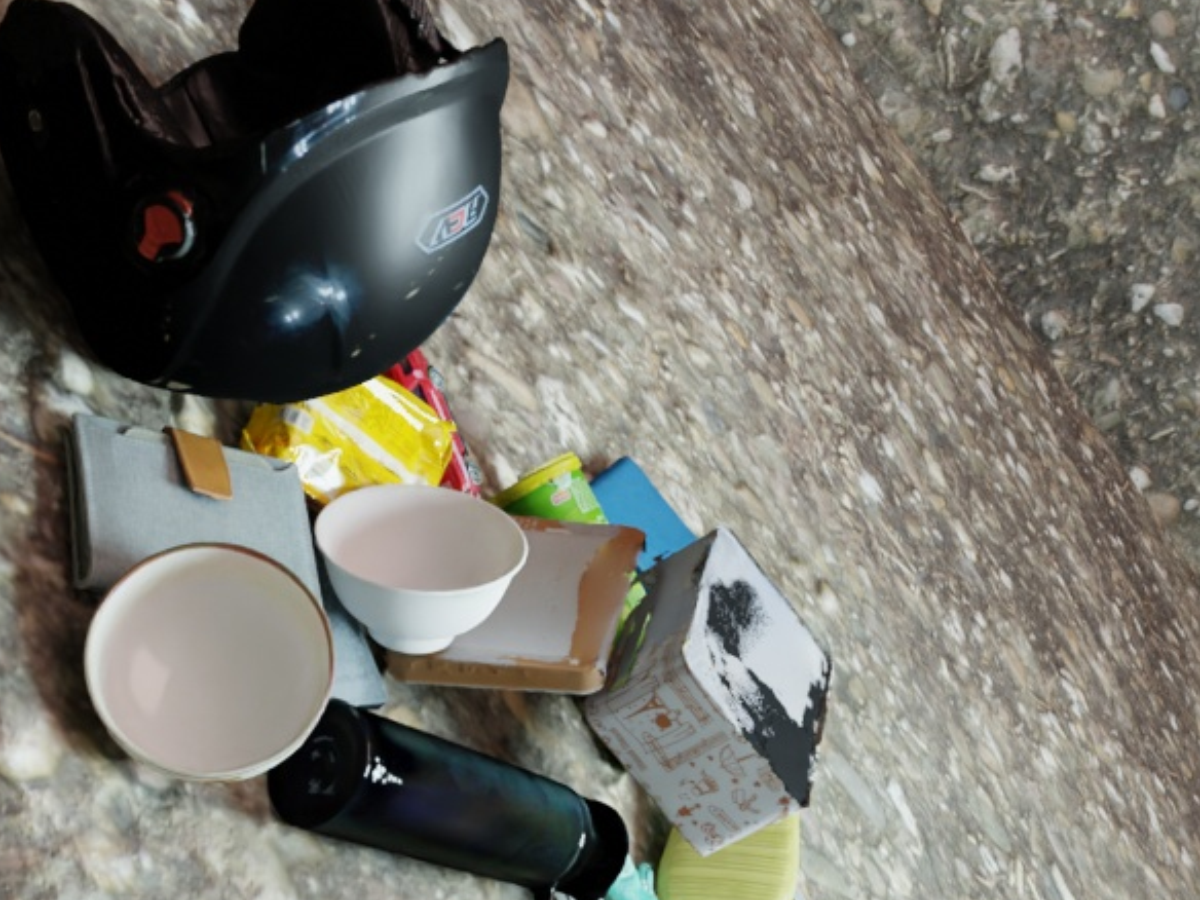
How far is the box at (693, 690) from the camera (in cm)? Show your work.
Edge pixels: (644, 597), (808, 804)
True size ~ 16.1 cm
Apparent size = sqrt((808 - 644)**2 + (804 - 597)**2) = 264 px
Focal length ~ 1890 px
Distance from the camera = focal length * true size / apparent size = 1890 * 16.1 / 264 = 115.3 cm
